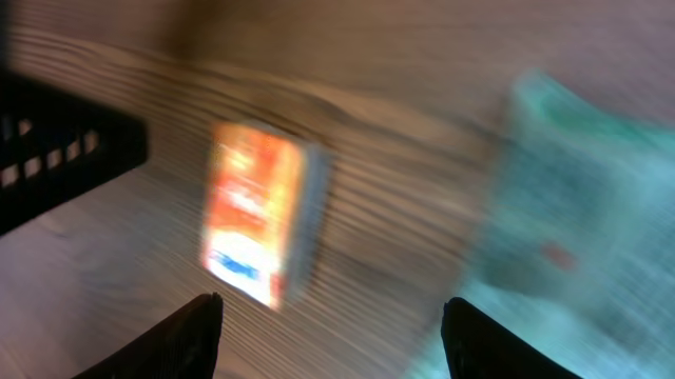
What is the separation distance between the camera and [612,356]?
3.79 inches

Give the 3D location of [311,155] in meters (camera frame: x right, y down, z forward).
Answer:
(-0.010, -0.014, 0.147)

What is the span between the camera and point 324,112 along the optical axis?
0.533 feet

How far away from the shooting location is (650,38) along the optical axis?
0.10 m

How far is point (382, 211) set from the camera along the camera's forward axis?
15.2 cm

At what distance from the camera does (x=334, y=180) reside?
0.533 ft

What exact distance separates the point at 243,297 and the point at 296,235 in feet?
0.24

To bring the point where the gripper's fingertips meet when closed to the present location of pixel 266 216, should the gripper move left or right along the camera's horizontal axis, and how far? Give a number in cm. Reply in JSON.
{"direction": "left", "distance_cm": 3.0}

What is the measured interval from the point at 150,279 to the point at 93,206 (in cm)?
8.8

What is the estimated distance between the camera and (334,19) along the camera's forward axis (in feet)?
0.51

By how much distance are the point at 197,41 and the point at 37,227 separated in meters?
0.28

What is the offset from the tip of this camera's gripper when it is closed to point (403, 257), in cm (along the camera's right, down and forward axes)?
(3.0, -0.5, 5.3)

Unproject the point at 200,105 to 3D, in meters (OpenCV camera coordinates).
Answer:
(-0.080, -0.049, 0.205)

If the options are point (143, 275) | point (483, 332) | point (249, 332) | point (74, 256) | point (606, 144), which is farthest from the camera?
point (74, 256)

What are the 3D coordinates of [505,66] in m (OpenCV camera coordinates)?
(0.062, -0.044, 0.124)

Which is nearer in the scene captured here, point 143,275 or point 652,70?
point 652,70

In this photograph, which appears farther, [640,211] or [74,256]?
[74,256]

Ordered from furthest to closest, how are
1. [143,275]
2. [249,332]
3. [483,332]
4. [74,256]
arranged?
[74,256]
[143,275]
[249,332]
[483,332]

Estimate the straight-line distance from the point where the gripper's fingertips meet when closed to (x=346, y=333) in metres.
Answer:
0.08

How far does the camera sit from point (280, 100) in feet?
0.57

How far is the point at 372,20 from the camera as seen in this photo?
0.15 m

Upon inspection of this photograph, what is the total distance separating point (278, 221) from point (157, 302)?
0.505 ft

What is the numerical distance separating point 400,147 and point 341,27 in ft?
0.20

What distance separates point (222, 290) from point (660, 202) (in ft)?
0.67

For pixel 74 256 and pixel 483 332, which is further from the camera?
pixel 74 256

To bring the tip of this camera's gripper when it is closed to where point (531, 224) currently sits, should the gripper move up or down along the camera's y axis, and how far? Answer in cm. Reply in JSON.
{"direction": "up", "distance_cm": 2.4}

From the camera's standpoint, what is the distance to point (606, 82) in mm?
109
